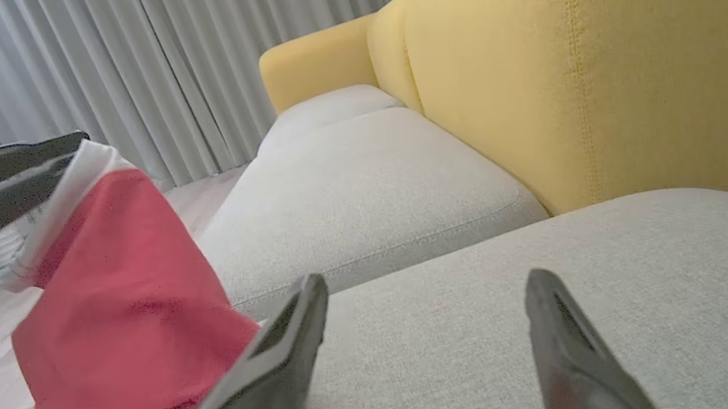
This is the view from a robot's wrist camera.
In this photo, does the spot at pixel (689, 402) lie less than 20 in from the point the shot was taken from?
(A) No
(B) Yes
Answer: B
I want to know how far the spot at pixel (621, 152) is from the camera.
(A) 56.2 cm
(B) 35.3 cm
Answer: A
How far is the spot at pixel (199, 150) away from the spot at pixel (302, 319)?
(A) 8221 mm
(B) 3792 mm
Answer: B
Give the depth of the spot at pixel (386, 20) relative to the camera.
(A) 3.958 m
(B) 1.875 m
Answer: B
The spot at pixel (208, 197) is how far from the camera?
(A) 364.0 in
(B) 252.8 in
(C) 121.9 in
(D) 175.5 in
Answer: C
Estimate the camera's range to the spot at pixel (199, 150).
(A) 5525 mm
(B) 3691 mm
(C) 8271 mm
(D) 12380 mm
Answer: B
